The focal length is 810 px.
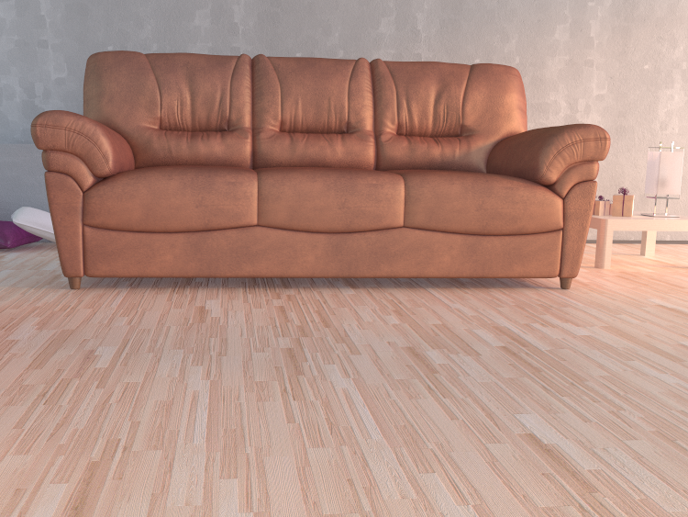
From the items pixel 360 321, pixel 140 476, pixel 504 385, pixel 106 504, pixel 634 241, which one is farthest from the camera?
pixel 634 241

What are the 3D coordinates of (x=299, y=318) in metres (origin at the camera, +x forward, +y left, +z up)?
(2.60, 0.14, -0.19)

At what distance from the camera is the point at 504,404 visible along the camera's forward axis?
1.74m

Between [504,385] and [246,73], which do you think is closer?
[504,385]

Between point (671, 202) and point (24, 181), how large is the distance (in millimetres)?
3850

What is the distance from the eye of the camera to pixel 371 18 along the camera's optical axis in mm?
4737

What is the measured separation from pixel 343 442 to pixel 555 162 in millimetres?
2007

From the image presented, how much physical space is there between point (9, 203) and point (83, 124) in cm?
175

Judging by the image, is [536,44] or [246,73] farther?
[536,44]

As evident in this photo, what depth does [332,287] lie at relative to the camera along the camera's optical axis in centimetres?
320

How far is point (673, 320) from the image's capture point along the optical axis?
2717 millimetres

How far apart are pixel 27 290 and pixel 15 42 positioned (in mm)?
2089

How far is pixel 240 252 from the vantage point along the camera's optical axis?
121 inches

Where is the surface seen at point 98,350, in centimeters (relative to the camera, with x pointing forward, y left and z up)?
(212, 65, -24)

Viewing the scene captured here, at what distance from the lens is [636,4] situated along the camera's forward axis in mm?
4945

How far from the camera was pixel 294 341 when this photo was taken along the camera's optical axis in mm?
2279

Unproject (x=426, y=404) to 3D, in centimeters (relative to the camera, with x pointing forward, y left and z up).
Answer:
(173, -18, -31)

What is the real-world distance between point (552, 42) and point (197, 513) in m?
4.33

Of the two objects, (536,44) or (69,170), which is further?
(536,44)

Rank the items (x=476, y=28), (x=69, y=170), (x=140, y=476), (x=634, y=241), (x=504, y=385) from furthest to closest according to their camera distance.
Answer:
(x=634, y=241)
(x=476, y=28)
(x=69, y=170)
(x=504, y=385)
(x=140, y=476)

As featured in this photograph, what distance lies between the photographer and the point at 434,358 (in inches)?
83.5

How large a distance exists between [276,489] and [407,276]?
196 cm

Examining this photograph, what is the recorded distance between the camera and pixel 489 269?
321 centimetres
